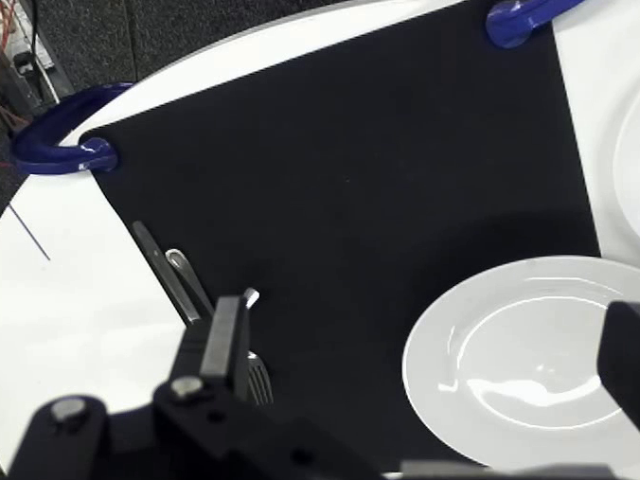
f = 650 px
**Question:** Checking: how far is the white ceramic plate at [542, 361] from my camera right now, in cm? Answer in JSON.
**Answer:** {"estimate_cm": 55.0}

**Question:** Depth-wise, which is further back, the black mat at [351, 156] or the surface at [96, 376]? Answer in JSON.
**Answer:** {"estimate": "surface at [96, 376]"}

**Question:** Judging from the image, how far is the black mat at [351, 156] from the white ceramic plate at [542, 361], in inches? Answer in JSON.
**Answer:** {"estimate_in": 9.4}

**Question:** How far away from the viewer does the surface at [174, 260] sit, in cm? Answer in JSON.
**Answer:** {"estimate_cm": 58.2}

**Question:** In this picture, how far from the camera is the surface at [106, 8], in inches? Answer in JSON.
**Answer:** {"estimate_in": 50.7}

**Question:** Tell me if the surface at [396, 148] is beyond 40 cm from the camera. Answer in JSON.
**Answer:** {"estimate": true}

